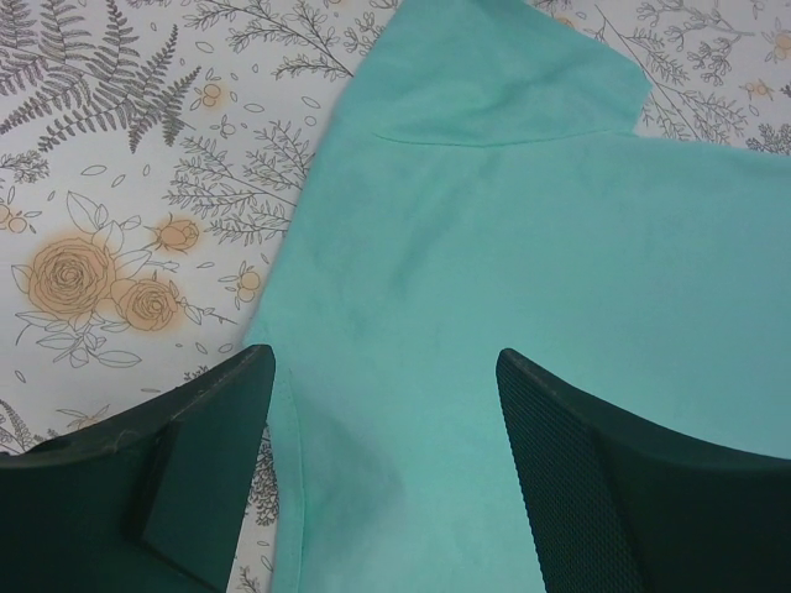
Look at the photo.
Prompt: gripper pushed 0.07m where it points... still short of the teal t-shirt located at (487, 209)? Format: JSON
Response: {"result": true}

Prompt: gripper pushed 0.093m where it points... still short of the sleeve? Format: JSON
Response: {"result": true}

Prompt: gripper pushed 0.1m where it points... still short of the patterned table cover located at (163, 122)? Format: JSON
Response: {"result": true}

Prompt: side-to-side offset of the sleeve from fingertips
Give it in m. Format: JSON Use signs: + is right.
Response: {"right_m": 0.053}

Prompt: Tell me the sideways distance I'd have to cover to line up with the teal t-shirt. Give it in m. Format: JSON Use signs: + is right.
Response: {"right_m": 0.059}

Prompt: Which way is the patterned table cover from the gripper, left or right? Format: JSON
Response: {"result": "left"}

